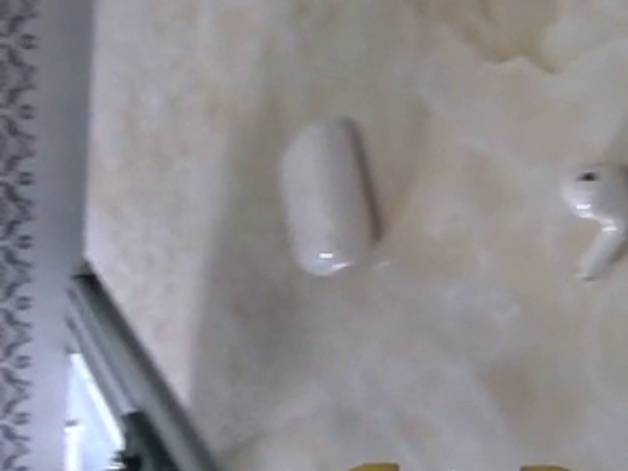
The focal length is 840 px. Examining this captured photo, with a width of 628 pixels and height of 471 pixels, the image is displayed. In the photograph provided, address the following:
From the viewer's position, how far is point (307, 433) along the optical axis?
39.6cm

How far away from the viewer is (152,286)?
60.2 cm

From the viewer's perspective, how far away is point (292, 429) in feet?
1.346

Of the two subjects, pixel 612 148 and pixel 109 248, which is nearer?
pixel 612 148

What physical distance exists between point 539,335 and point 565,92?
0.074 metres

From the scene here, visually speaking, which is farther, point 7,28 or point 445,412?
point 7,28

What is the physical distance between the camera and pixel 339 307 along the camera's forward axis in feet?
1.186

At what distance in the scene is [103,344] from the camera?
2.414 feet

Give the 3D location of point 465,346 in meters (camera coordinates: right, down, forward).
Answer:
(0.052, 0.038, 0.283)

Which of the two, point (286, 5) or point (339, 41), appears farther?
point (286, 5)

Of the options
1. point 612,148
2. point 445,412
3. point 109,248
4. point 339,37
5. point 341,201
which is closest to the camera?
point 612,148

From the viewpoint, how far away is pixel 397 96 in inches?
12.27

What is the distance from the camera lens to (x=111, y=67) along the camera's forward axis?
66.3cm

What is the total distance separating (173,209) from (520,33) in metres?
0.342

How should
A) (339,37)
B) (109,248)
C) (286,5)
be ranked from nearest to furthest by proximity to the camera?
(339,37), (286,5), (109,248)

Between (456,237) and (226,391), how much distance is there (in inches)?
9.37

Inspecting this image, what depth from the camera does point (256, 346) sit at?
444 millimetres

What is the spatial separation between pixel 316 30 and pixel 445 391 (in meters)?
0.167

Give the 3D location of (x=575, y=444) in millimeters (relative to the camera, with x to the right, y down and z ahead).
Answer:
(76, 61, 238)

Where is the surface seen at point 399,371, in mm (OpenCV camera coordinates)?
(33, 52, 322)

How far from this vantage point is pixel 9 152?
76.3cm

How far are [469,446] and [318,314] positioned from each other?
11.4cm

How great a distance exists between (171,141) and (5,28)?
0.266 metres
